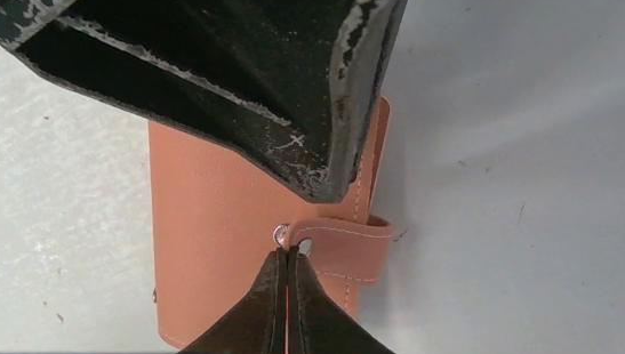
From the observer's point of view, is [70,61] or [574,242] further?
[574,242]

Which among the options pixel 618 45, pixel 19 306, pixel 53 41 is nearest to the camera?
pixel 53 41

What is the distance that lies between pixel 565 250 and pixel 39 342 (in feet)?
0.73

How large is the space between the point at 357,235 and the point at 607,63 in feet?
0.29

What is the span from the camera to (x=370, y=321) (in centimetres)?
19.0

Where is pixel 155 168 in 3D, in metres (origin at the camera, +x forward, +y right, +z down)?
(0.168, -0.054, -0.003)

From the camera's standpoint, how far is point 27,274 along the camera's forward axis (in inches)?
8.09

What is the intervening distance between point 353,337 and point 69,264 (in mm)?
161

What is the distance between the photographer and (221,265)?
171mm

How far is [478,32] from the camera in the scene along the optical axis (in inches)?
5.94

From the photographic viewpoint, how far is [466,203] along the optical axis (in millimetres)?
169

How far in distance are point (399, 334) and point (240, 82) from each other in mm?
137

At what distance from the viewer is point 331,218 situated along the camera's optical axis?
15.3 cm

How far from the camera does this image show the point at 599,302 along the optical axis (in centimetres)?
17.5

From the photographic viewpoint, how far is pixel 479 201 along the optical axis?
0.17 metres

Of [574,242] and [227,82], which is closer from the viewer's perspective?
[227,82]

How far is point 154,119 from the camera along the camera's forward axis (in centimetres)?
10.0

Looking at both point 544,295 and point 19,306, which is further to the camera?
point 19,306

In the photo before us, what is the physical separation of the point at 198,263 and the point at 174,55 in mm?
109

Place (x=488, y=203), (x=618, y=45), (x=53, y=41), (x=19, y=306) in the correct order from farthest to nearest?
1. (x=19, y=306)
2. (x=488, y=203)
3. (x=618, y=45)
4. (x=53, y=41)

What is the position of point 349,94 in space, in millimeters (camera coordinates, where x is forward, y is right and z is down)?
(71, 5, -12)

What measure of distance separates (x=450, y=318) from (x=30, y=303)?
18.0cm

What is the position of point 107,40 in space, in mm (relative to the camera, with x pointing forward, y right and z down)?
(71, -30, -20)
